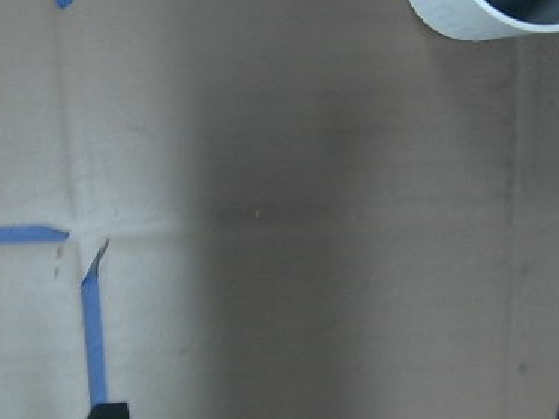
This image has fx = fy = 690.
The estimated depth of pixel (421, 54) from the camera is 37 cm.
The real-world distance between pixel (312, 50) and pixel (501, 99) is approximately 11 cm.
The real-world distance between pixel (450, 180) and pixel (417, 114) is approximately 4 cm.
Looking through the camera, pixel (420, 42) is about 37 cm away.
